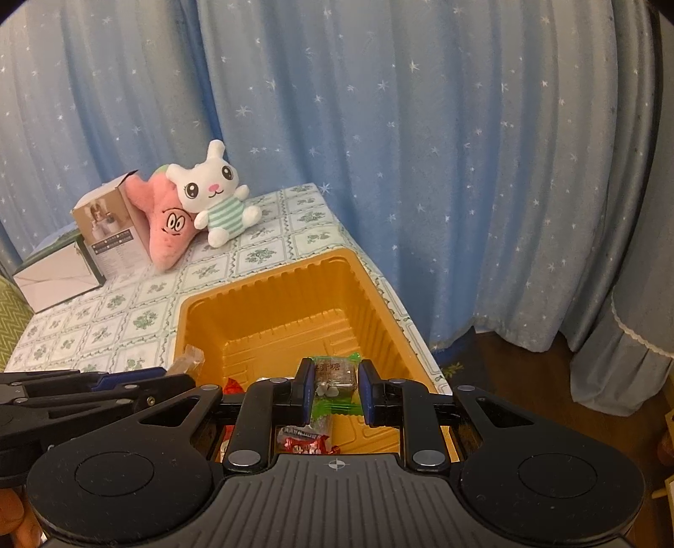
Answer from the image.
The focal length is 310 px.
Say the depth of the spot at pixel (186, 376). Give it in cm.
17.5
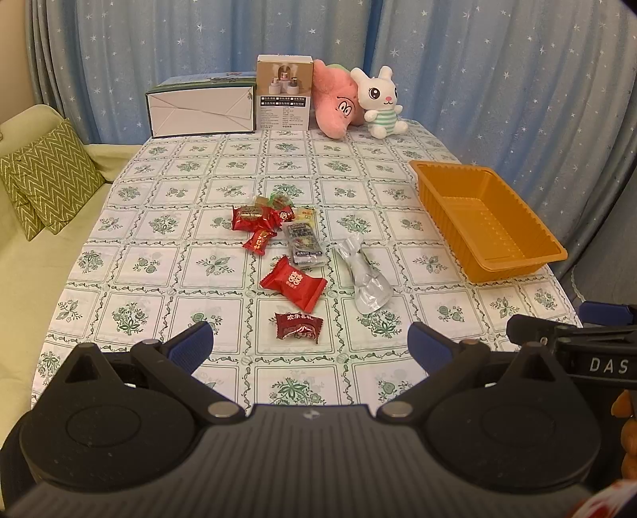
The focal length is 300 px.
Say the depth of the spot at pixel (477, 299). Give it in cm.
37.3
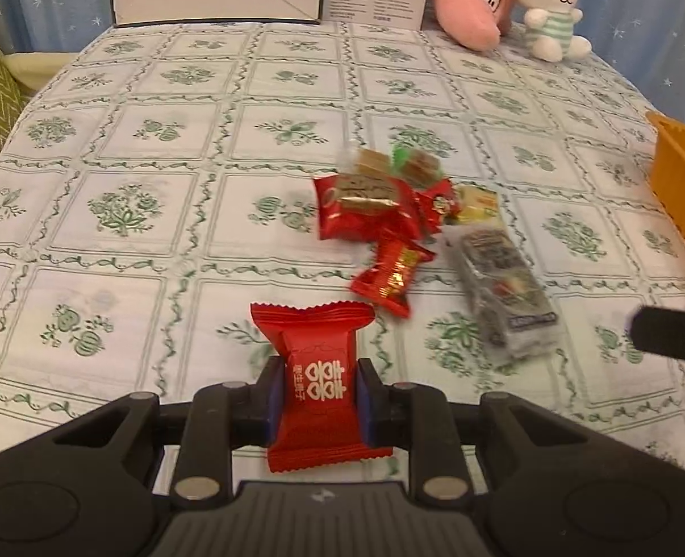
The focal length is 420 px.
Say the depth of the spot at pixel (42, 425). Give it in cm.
15.1
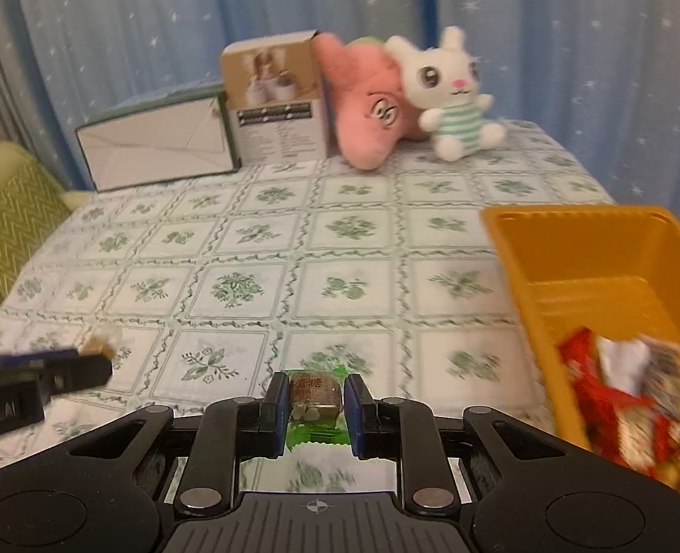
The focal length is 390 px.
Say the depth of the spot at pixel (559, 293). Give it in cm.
31.4
